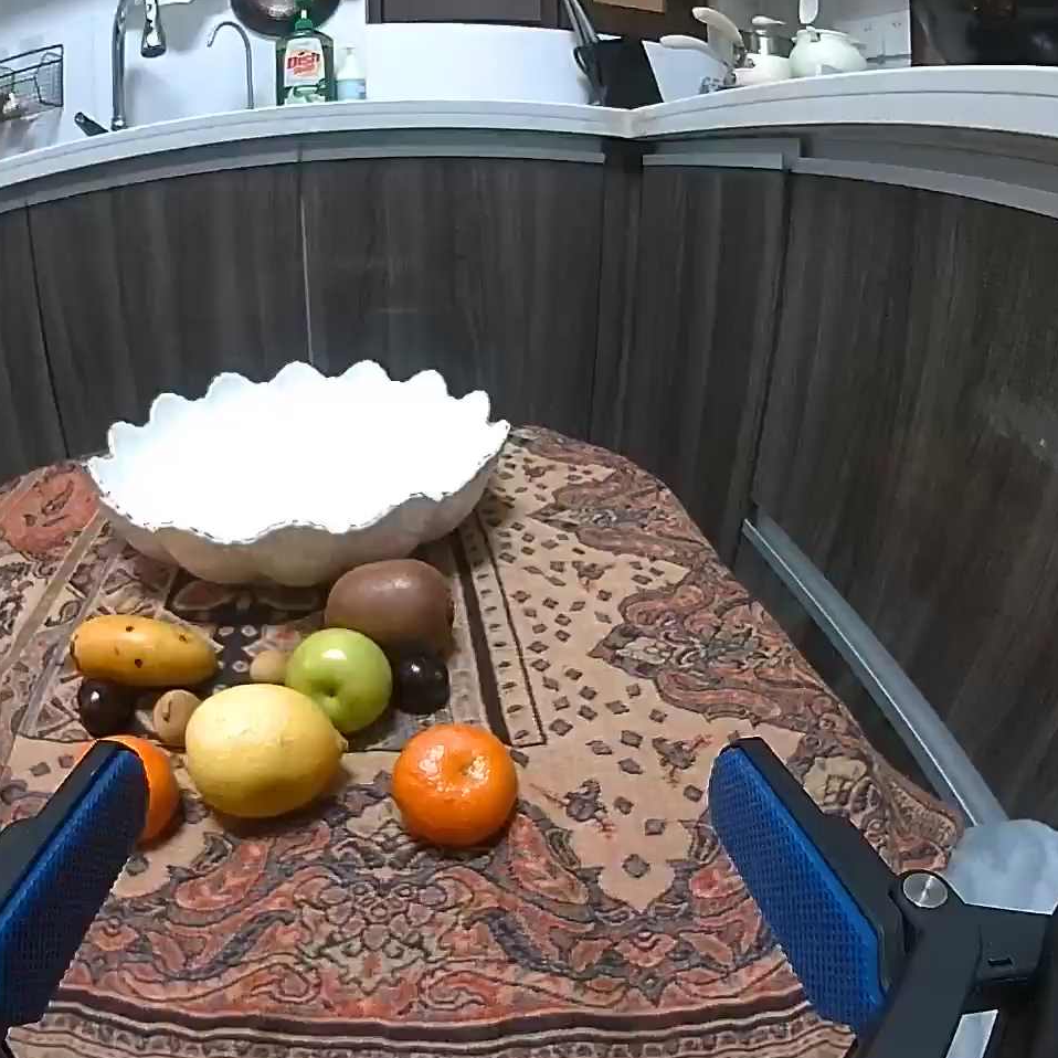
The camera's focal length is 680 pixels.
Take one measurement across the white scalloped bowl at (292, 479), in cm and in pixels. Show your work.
True size ≈ 26.5 cm
Edge pixels: (105, 503), (502, 444)
Size in pixels = sqrt((502 - 105)^2 + (503 - 444)^2) = 401 px
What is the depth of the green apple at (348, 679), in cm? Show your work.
True size ≈ 4.6 cm
Edge pixels: (303, 641), (385, 710)
Size in pixels = sqrt((385 - 303)^2 + (710 - 641)^2) = 107 px
Distance = focal length * true size / size in pixels = 680 * 4.6 / 107 = 29.2 cm
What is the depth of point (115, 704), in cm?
29.5
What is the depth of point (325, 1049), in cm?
17.1
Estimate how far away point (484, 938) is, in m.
0.209
